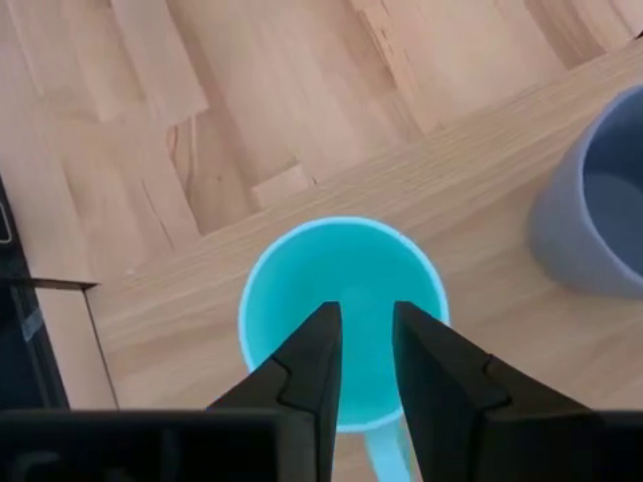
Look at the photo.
How far ahead of the fingertips is the handle seen at (383,437), measured along the gripper's pointing direction? 4.1 cm
Could you work out how far sideways the hand has to go to line up with the cyan mug seen at (342,260)? 0.7 cm to the left
To get the tool pointing straight at the handle seen at (383,437), which way do I go and by how much? 0.9 cm to the right, then 7.9 cm down
Quick one: depth of the cyan mug seen at (342,260)? 22.6 cm
